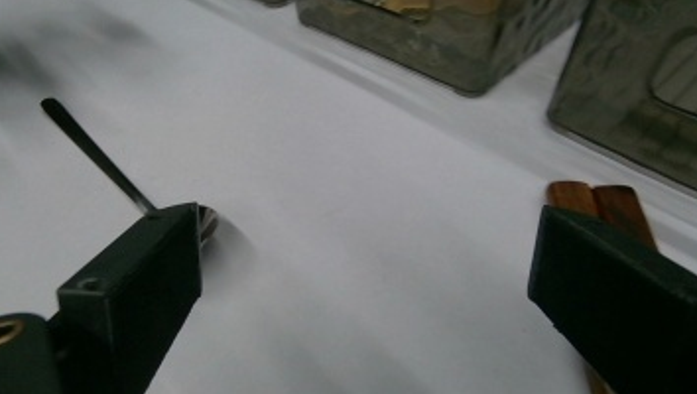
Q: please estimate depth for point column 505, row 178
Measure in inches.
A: Roughly 7.5 in from the viewpoint.
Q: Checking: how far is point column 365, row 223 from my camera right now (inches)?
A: Roughly 7.1 in.
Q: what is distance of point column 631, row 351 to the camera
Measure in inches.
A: Looks like 2.8 in.
